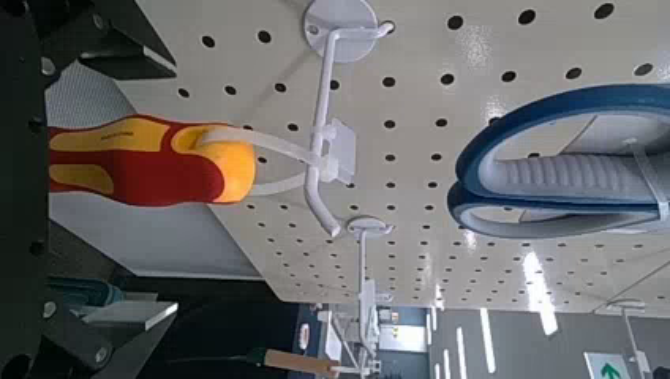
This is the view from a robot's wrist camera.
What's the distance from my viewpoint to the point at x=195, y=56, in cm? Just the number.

17.3

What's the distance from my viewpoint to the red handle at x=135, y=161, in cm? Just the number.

10.4

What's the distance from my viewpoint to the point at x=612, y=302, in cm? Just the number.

38.6

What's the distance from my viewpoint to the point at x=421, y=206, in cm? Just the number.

26.2

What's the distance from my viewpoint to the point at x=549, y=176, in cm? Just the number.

9.4

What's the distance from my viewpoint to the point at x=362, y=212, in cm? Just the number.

27.7

